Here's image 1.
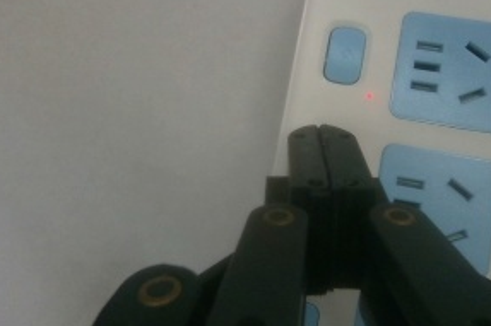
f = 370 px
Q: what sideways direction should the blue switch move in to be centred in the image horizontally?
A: Left
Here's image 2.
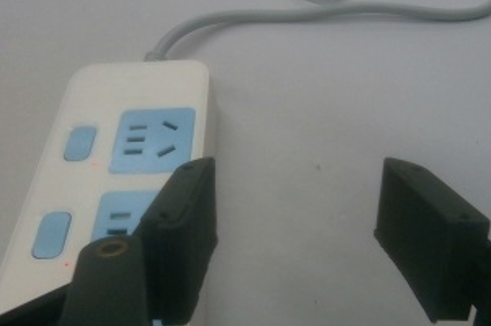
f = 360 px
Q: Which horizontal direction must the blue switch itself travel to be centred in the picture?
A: Right
